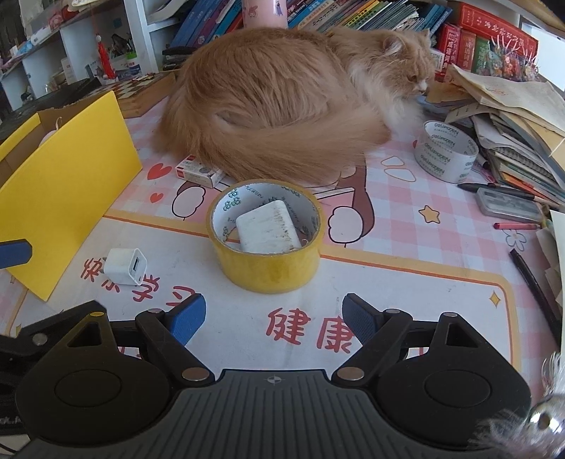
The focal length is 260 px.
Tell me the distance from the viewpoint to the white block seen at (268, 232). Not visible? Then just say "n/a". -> roughly 7.7 in
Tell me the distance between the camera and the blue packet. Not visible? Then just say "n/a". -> n/a
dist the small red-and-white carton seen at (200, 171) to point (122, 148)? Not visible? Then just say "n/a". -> roughly 4.2 in
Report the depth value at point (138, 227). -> roughly 9.7 in
